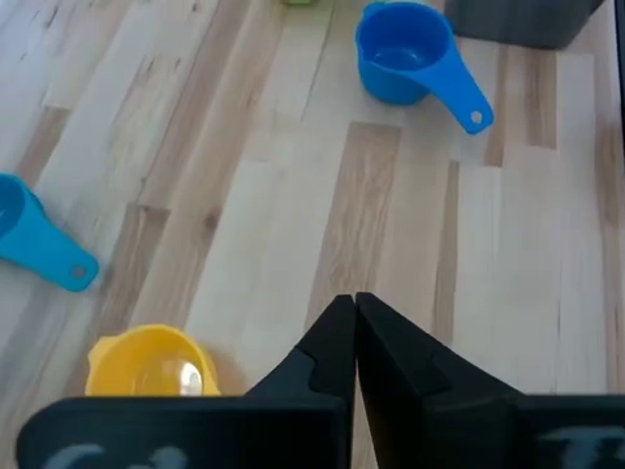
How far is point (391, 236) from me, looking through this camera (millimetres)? ~334 mm
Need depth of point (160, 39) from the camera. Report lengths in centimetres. ~44 cm
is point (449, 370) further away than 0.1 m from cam no
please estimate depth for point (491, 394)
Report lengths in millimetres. ~57 mm
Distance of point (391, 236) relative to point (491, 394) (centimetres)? ~28 cm
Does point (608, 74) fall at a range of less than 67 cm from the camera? yes
